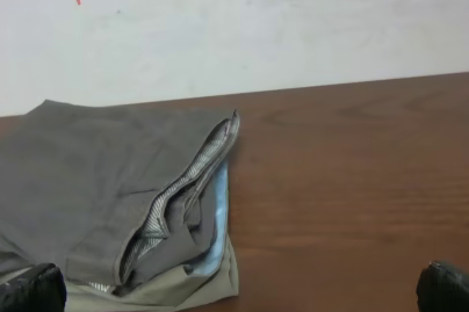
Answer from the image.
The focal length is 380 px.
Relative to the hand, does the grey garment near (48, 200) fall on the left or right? left
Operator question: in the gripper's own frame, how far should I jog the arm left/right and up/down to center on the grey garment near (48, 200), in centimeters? left by 15.8 and down by 9.9
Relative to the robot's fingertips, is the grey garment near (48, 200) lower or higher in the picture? higher
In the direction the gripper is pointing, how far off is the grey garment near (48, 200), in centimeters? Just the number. 18.4
